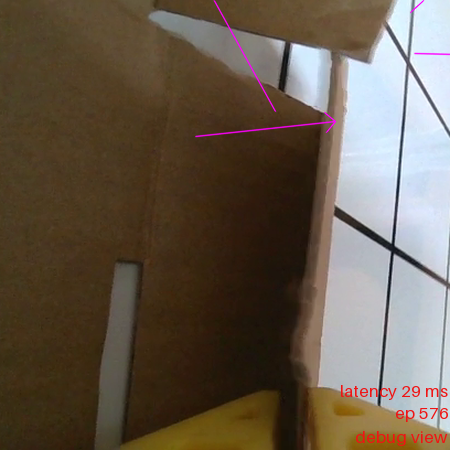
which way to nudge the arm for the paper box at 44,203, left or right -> Left
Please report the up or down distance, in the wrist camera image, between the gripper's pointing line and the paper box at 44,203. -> Up by 4.7 cm
